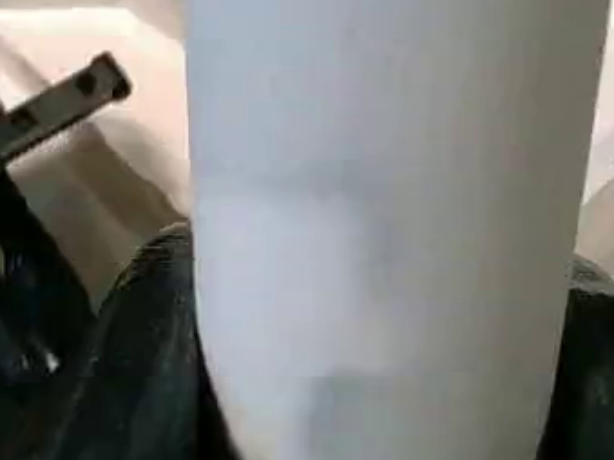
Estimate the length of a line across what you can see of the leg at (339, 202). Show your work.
Physical size ≈ 3.9 cm
Edges: (192, 202), (580, 202)
Size in pixels = 580 − 192 = 388 px
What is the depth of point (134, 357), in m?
0.07
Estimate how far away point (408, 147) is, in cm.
6.2
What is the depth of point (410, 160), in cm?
6.2
